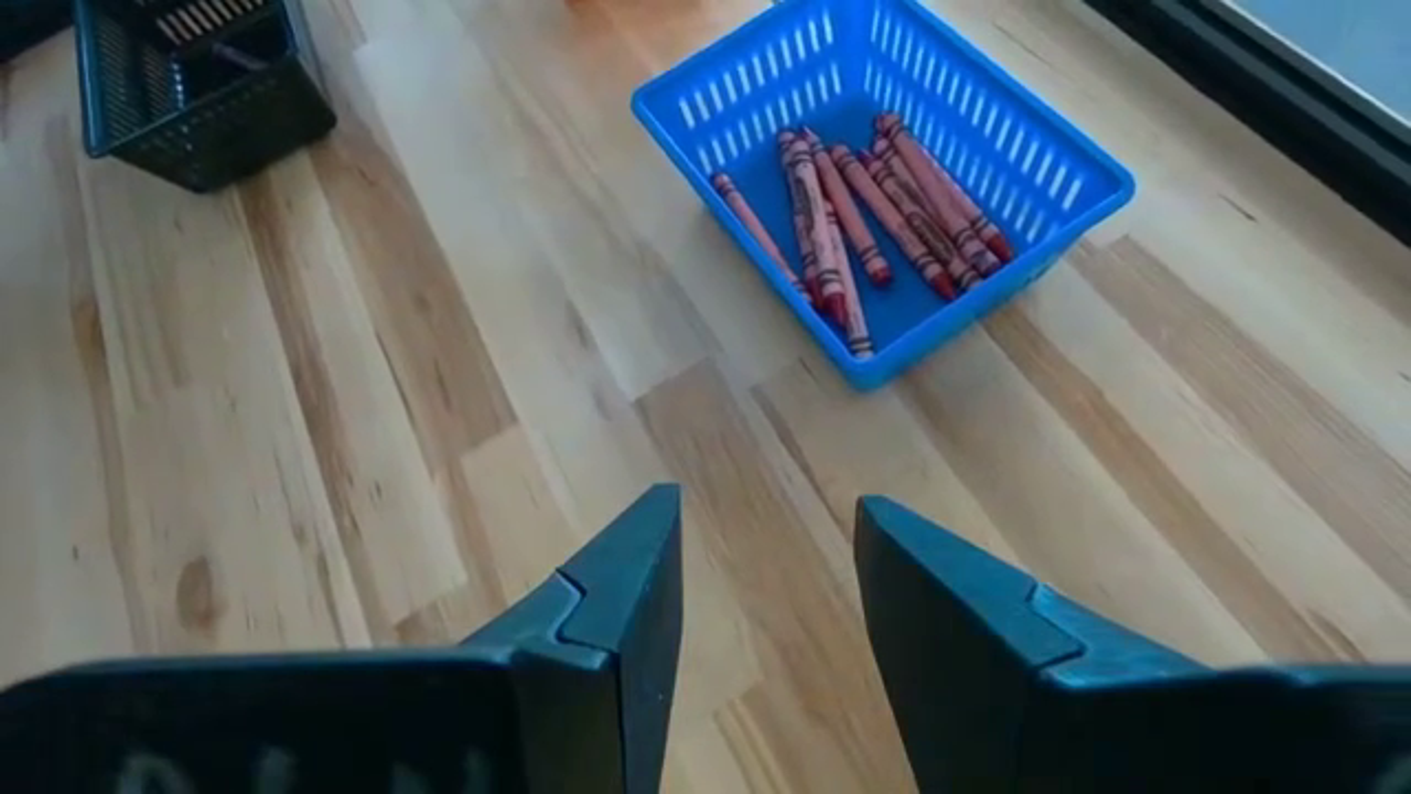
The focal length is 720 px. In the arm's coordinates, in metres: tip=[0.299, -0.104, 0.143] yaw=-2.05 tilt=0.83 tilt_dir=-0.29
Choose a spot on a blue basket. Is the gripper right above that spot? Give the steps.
Blue basket: at (830, 62)
Going straight down, the gripper lands at: (843, 641)
Offset right in the image ≈ 0.013 m
Offset up in the image ≈ 0.237 m
Image right, in the arm's axes = (cos(yaw), sin(yaw)) = (cos(-2.05), sin(-2.05)) = (-0.461, -0.887)
Image up, in the arm's axes = (-sin(yaw), cos(yaw)) = (0.887, -0.461)
Move = offset right · image right + offset up · image up = 0.013 · (-0.461, -0.887) + 0.237 · (0.887, -0.461) = (0.204, -0.121) m
Target = tip + move = (0.299, -0.104) + (0.204, -0.121) = (0.503, -0.225) m
Distance to move = √(0.204² + (-0.121)²) = 0.237 m
Lined up (within 0.02 m)? 0.237 ≥ 0.02, so no
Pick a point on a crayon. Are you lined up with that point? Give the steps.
Crayon: at (918, 254)
Going straight down, the gripper lands at: (843, 641)
Offset right in the image ≈ 0.040 m
Offset up in the image ≈ 0.144 m
Image right, in the arm's axes = (cos(yaw), sin(yaw)) = (cos(-2.05), sin(-2.05)) = (-0.461, -0.887)
Image up, in the arm's axes = (-sin(yaw), cos(yaw)) = (0.887, -0.461)
Move = offset right · image right + offset up · image up = 0.040 · (-0.461, -0.887) + 0.144 · (0.887, -0.461) = (0.109, -0.102) m
Target = tip + move = (0.299, -0.104) + (0.109, -0.102) = (0.408, -0.206) m
Distance to move = √(0.109² + (-0.102)²) = 0.149 m
Lined up (within 0.02 m)? 0.149 ≥ 0.02, so no
